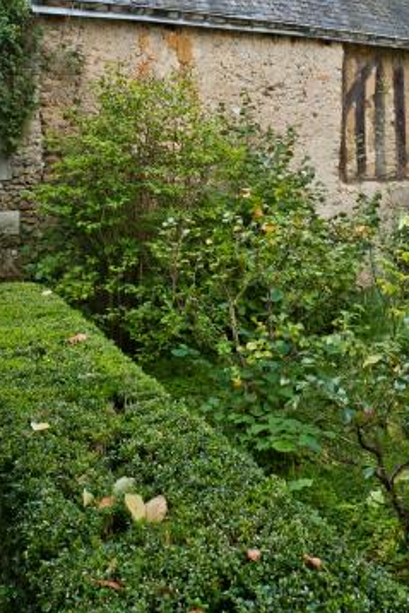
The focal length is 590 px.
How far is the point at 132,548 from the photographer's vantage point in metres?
1.59

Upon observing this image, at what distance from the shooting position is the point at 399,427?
8.03 feet

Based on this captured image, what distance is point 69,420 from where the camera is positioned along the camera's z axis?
2281mm

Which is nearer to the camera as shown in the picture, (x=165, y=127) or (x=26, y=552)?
(x=26, y=552)

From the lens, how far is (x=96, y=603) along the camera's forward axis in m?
1.41

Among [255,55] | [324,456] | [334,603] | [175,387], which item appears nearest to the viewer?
[334,603]

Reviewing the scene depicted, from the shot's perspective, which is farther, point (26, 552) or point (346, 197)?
point (346, 197)

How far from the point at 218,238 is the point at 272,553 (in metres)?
3.68

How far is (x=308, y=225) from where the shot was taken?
536 cm

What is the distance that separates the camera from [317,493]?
3136 mm

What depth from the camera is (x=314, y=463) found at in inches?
135

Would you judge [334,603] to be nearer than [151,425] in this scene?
Yes

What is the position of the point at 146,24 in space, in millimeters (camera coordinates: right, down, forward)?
(-665, -3176, 6276)

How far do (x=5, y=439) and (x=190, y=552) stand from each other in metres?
0.95

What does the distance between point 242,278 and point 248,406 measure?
1.22m

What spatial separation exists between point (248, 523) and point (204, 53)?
6.11 meters

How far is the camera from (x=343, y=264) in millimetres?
4568

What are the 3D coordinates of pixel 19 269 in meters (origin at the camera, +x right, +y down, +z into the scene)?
(-1.90, -0.43, 6.30)

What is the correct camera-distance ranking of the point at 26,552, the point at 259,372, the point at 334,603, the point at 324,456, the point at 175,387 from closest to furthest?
1. the point at 334,603
2. the point at 26,552
3. the point at 324,456
4. the point at 259,372
5. the point at 175,387

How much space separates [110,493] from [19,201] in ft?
16.3

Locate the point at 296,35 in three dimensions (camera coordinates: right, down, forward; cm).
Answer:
(117, -344, 698)

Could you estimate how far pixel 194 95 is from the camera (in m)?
6.03

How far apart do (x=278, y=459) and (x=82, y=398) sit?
54.0 inches
